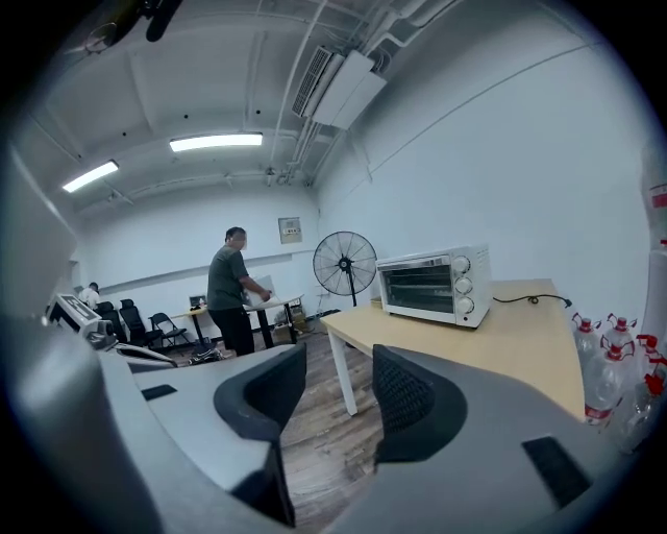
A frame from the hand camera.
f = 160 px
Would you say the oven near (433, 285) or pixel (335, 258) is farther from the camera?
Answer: pixel (335, 258)
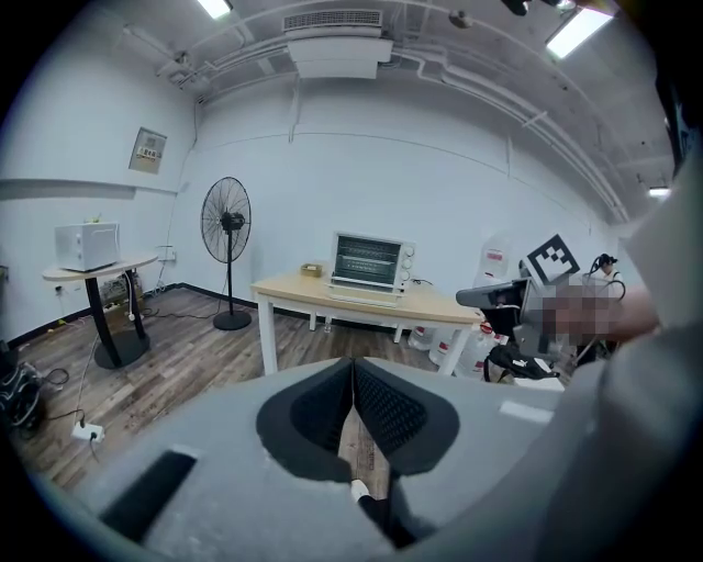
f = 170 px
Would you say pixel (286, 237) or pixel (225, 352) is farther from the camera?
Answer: pixel (286, 237)
